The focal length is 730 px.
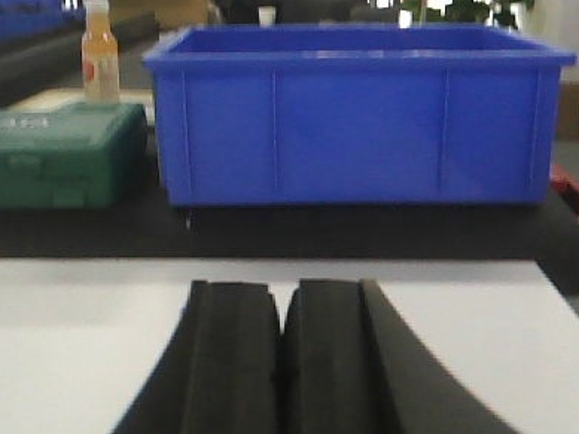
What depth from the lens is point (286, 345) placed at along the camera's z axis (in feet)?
0.339

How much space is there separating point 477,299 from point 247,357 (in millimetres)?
648

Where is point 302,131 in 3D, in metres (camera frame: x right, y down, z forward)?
(0.015, -0.094, 0.810)

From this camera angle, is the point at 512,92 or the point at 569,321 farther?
the point at 512,92

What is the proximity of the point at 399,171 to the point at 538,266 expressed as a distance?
17.5 centimetres

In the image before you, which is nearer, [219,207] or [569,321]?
[569,321]

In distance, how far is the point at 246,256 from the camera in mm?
814

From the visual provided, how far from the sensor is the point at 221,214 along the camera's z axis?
0.844 metres

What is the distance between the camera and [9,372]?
1.980ft

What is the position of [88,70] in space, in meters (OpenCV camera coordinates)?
(-0.347, -0.253, 1.254)

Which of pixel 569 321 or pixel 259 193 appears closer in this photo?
pixel 569 321

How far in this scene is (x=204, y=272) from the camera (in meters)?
0.782

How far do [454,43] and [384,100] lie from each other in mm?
343

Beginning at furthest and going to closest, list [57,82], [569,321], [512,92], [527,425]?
[57,82], [512,92], [569,321], [527,425]

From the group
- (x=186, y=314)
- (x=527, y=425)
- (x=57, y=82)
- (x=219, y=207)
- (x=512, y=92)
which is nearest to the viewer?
(x=186, y=314)

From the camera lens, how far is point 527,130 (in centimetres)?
80.5

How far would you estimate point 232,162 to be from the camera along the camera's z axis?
824mm

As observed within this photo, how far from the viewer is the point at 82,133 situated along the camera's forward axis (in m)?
0.877

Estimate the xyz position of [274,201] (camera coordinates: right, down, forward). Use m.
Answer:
(-0.017, -0.018, 0.839)

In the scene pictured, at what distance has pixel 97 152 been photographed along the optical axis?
823mm

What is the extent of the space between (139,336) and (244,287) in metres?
0.558

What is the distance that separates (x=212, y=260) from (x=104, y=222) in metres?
0.134

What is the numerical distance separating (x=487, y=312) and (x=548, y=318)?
0.052 m
